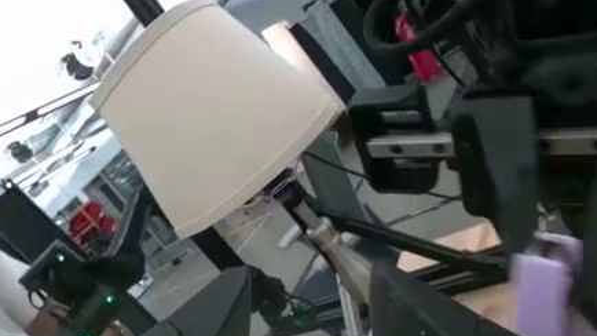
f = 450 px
Operator: What is the forward (approach-axis) distance from the jaw tips to the purple staple remover?
Robot: around 0.6 inches
Operator: Looking at the wrist camera feed, what's the up/down separation between the purple staple remover and the gripper's pointing line?
Robot: 1.0 inches down
Operator: If you want to line up with the purple staple remover, is it a left or a right move?
Robot: right
